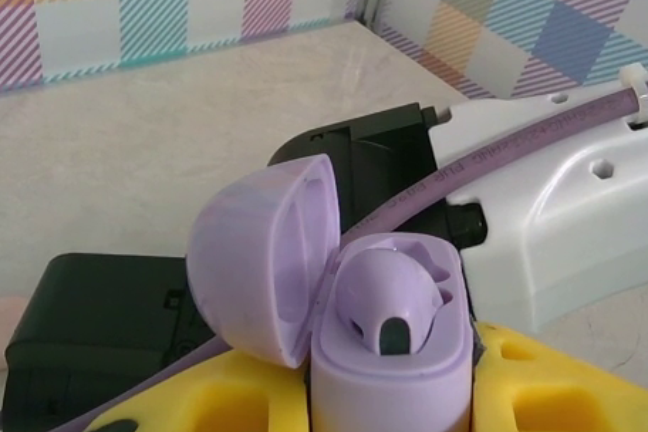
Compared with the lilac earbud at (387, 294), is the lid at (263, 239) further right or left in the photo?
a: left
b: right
a
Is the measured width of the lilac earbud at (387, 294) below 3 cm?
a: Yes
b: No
a
